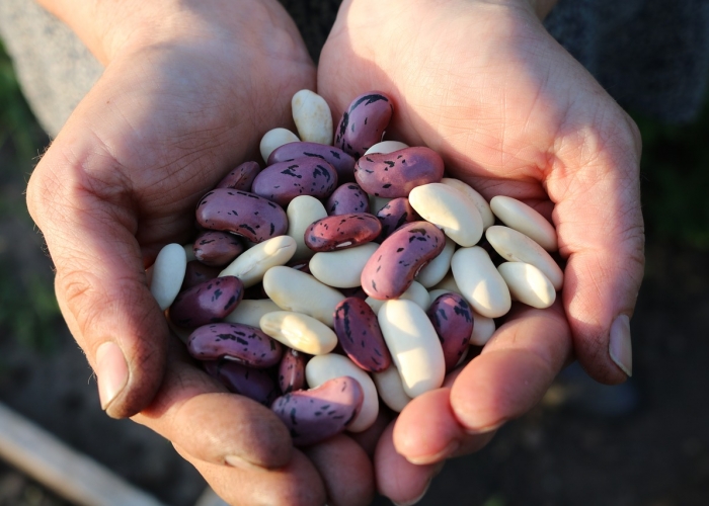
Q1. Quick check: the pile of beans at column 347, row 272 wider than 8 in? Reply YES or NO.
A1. NO

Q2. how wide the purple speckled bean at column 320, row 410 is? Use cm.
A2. about 1.1 cm

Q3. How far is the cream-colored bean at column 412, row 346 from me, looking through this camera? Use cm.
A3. about 23.0 cm

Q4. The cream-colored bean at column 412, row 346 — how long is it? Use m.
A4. about 0.022 m

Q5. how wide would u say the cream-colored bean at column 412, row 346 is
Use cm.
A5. about 1.1 cm

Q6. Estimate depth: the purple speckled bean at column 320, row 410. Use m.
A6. about 0.219 m

